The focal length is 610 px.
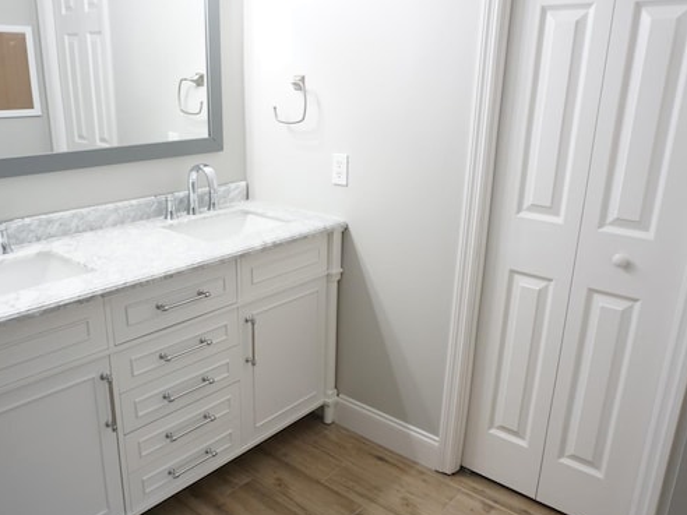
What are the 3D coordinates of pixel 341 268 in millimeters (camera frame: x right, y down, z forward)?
(-10, 46, 2474)

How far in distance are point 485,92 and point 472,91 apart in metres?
0.05

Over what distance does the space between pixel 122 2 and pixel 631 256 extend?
6.20ft

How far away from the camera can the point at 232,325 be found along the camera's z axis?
81.2 inches

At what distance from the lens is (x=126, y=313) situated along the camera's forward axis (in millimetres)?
1684

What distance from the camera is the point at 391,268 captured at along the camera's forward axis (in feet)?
7.63

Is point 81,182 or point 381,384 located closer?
point 81,182

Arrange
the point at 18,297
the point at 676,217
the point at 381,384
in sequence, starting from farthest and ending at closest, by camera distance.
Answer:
the point at 381,384 → the point at 676,217 → the point at 18,297

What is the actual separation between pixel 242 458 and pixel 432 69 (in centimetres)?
161

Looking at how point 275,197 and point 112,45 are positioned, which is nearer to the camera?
point 112,45

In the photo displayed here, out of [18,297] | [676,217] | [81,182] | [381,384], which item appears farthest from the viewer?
[381,384]

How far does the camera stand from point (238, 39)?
252 cm

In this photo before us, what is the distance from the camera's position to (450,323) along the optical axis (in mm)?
2198

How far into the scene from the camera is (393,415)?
2.45 meters

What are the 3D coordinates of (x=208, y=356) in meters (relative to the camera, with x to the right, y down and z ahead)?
(-0.45, 0.33, 1.99)

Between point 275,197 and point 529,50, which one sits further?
point 275,197

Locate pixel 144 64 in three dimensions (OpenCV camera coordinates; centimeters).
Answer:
(-75, -72, 227)

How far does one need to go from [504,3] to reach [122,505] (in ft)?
6.26

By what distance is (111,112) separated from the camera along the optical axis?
2154 millimetres

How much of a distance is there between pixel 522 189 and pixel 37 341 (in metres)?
1.51

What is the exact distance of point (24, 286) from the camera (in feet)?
6.04

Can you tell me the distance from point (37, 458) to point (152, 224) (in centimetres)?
97

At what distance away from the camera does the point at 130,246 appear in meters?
1.96
